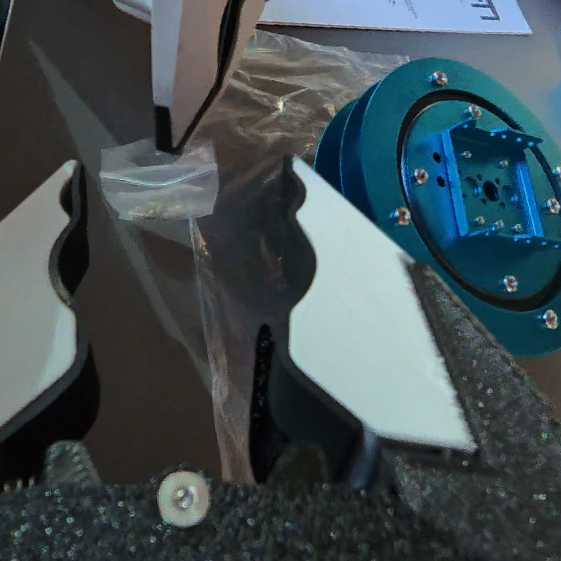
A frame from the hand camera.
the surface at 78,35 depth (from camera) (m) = 0.188
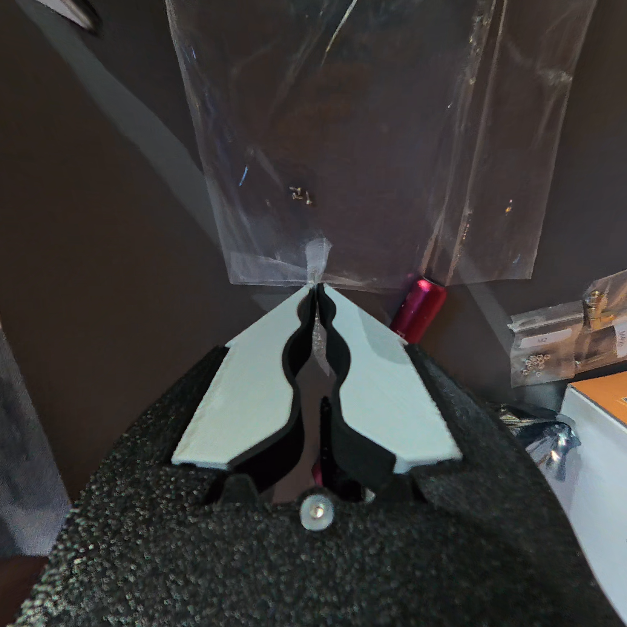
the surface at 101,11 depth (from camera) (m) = 0.123
